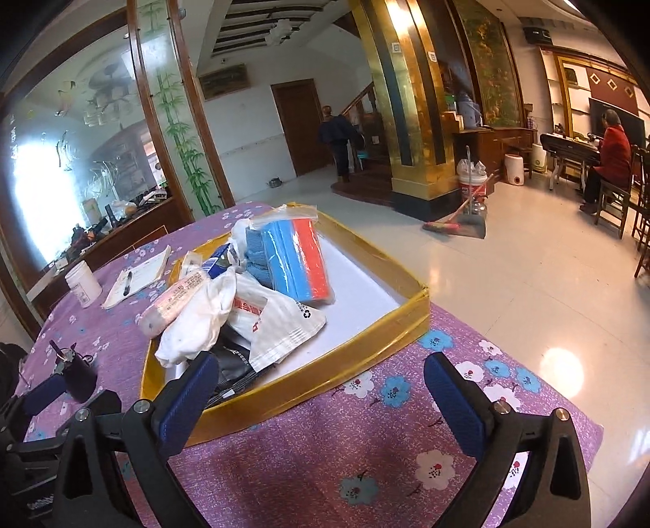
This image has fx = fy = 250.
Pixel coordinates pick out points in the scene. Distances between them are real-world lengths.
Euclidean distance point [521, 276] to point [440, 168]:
44.7 inches
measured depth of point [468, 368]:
5.6 inches
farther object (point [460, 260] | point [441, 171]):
Point [441, 171]
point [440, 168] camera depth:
70.4 inches
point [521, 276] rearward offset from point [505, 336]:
10.0 inches
